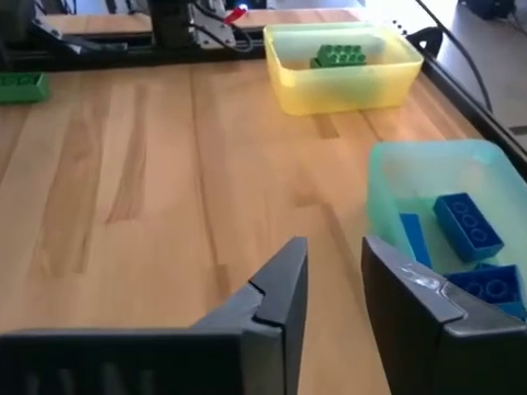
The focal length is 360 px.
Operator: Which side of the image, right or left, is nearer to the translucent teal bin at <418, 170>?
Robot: Right
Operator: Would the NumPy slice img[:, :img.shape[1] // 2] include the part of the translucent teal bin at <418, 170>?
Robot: No
